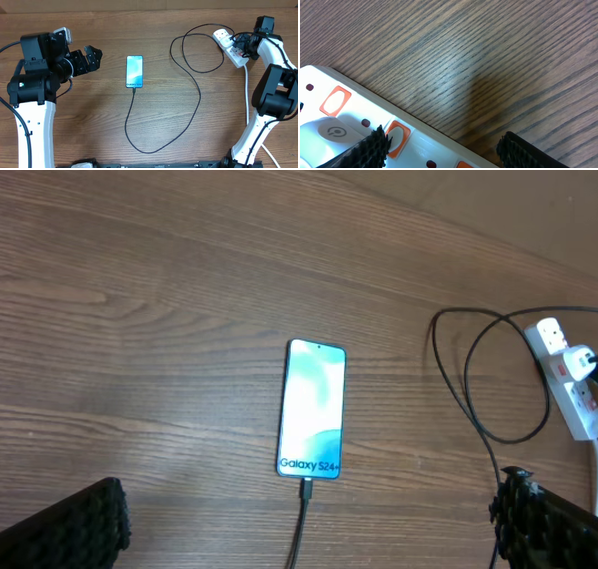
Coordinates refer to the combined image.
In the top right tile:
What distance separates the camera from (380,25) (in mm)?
131

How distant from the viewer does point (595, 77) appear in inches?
4.11

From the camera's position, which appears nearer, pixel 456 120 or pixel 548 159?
pixel 548 159

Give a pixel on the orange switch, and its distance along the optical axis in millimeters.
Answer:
[395,137], 103 millimeters

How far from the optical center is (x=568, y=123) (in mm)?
107

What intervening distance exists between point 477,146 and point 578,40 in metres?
0.106

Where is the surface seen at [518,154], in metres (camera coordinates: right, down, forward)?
(0.036, 0.036, 0.076)

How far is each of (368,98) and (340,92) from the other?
21mm

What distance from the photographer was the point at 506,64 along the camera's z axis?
0.374ft

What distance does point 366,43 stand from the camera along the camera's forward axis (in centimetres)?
13.4

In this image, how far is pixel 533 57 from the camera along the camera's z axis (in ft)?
0.364

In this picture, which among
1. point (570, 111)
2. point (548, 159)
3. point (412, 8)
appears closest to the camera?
point (548, 159)

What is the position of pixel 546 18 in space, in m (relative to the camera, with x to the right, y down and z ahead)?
(0.073, -0.047, 0.110)

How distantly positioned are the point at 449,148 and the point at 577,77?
10.3 centimetres

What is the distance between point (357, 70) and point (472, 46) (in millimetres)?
104

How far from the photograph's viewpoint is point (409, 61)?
127 millimetres

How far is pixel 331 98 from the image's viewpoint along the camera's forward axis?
0.113m

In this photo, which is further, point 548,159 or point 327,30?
point 327,30
